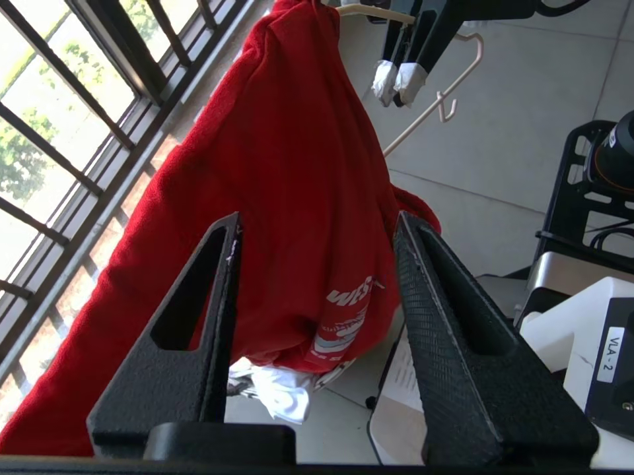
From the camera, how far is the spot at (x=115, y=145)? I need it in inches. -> 37.2
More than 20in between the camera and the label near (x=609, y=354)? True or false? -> false
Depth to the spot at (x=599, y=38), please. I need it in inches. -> 50.1
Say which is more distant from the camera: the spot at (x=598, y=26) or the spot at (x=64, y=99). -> spot at (x=598, y=26)
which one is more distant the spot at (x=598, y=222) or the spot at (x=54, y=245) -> spot at (x=54, y=245)
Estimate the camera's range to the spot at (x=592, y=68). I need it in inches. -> 48.7
